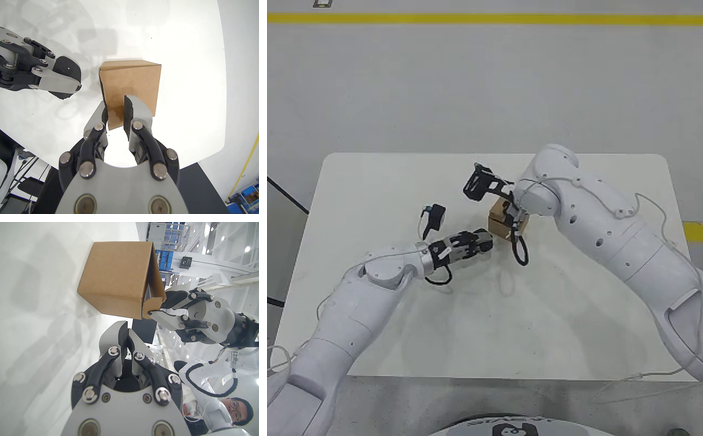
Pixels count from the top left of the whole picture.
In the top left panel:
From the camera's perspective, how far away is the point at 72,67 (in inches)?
4.97

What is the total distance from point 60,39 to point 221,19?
1.032 feet

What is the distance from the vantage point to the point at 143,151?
0.077 meters

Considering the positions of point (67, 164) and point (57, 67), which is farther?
point (57, 67)

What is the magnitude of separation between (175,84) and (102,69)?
0.605ft

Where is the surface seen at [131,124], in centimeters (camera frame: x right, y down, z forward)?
(0.5, 2.0, 9.2)

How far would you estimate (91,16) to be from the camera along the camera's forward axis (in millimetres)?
155

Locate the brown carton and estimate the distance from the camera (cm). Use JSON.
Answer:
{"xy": [133, 85], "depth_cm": 12.7}

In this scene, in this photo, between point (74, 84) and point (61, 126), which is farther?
point (61, 126)

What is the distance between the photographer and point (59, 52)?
0.174 metres

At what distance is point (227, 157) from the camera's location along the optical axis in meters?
1.639

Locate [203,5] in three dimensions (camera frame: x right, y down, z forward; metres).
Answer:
(0.148, -0.183, 0.159)

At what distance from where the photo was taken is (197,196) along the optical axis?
2.110 feet

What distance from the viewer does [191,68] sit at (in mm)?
213

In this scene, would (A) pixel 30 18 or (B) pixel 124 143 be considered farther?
(B) pixel 124 143

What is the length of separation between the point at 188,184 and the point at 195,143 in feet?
2.258

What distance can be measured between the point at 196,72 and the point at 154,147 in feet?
0.754

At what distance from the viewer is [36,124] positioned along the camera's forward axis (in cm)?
23.8
